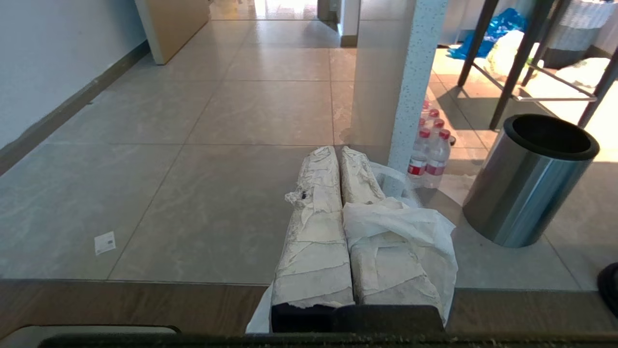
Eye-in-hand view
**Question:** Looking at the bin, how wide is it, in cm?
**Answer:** 21.4

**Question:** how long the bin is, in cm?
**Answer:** 37.6

